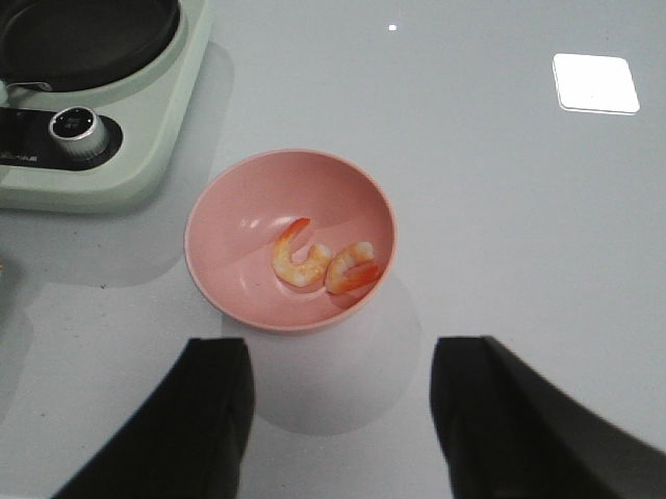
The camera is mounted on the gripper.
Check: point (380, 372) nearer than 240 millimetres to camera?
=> no
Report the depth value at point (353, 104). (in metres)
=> 0.469 metres
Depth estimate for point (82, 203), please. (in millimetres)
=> 354 millimetres
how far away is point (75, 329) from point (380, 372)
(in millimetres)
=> 211 millimetres
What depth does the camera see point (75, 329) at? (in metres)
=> 0.356 metres
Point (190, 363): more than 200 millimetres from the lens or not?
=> no
